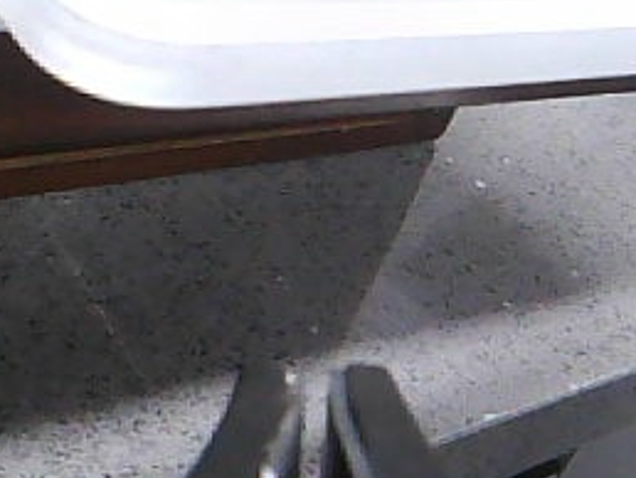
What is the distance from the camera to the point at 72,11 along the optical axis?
0.165 m

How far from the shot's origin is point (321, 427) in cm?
10.4

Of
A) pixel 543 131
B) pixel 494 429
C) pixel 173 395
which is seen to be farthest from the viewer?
pixel 543 131

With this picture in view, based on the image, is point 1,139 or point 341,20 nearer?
point 341,20

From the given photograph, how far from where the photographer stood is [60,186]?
382mm

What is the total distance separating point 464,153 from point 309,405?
0.388 metres

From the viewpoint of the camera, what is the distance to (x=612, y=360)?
417 mm

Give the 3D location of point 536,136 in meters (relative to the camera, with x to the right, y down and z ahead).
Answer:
(0.092, -0.043, 0.511)

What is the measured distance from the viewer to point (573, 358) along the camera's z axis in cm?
41.1

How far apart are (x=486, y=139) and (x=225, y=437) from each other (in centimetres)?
41.0

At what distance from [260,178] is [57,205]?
0.252 feet

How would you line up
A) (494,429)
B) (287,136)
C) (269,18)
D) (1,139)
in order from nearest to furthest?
(269,18), (1,139), (494,429), (287,136)

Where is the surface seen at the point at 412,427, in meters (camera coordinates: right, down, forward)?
(0.007, 0.015, 0.098)

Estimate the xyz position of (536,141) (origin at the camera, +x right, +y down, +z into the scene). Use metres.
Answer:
(0.092, -0.041, 0.510)

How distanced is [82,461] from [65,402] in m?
0.019

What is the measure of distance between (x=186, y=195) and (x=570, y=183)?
17.2 centimetres

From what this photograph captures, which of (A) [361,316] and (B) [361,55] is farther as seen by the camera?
(A) [361,316]

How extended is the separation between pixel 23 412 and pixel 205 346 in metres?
0.059

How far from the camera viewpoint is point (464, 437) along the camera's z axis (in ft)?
1.218

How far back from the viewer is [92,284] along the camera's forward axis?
35.9cm

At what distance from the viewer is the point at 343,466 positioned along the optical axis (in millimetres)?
97

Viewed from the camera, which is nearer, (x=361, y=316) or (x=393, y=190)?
(x=361, y=316)

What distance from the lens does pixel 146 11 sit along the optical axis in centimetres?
16.9
